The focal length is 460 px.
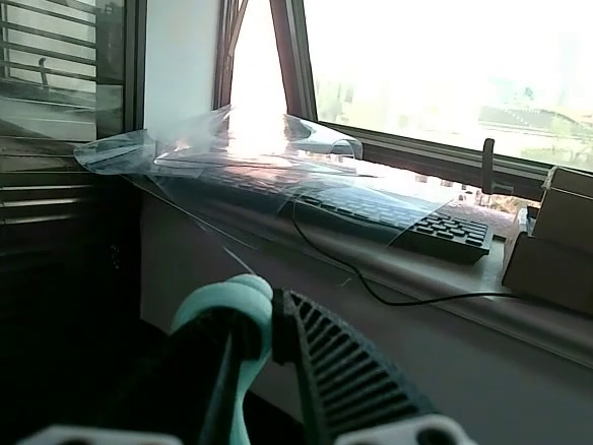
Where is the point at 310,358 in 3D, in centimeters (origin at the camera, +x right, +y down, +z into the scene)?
(0.3, 3.0, 10.2)

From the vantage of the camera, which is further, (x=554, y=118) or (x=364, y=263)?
(x=554, y=118)

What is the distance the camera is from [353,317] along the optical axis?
1.598 feet

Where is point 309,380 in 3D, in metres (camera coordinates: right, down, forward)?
(0.003, 0.032, 0.095)

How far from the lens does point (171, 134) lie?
599 mm

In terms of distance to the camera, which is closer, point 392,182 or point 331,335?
point 331,335

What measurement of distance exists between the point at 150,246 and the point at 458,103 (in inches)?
21.91

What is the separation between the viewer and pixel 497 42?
2.413ft

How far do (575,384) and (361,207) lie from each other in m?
0.253

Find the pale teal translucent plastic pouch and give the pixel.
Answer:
(223, 301)

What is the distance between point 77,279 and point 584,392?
2.026 feet

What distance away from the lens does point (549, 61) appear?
0.707m

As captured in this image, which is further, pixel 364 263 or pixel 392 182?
pixel 392 182

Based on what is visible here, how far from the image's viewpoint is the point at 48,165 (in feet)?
1.911

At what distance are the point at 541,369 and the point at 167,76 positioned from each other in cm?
57.1

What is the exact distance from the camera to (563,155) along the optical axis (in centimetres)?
73.6

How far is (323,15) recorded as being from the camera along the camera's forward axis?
2.848ft

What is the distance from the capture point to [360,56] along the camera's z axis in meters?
0.857
